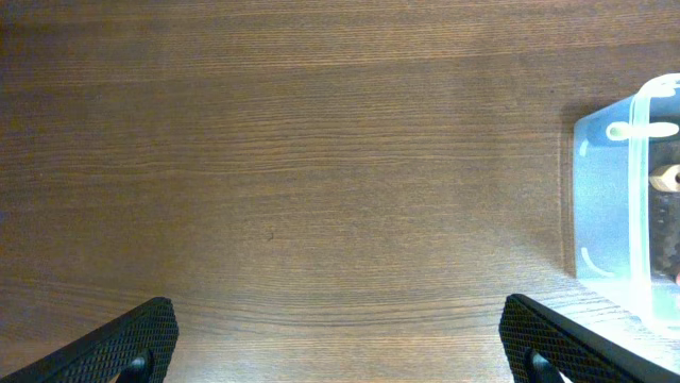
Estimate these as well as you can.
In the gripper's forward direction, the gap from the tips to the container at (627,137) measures 0.17 m.
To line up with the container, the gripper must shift right.
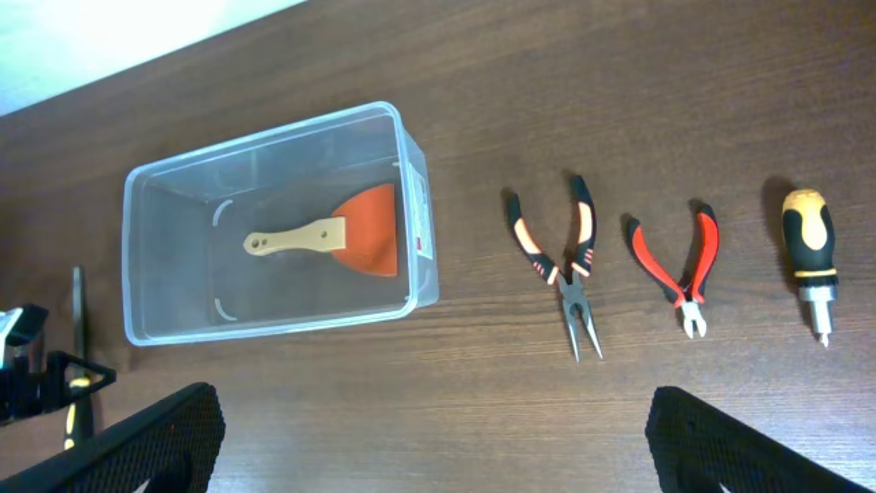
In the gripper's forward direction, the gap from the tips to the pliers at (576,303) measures 0.27 m.
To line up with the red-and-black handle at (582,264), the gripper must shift right.
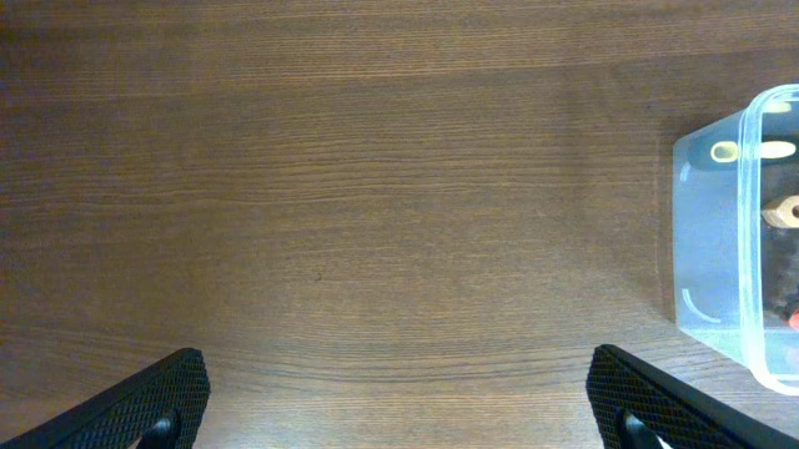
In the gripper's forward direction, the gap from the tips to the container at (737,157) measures 0.17 m.
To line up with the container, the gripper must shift right.
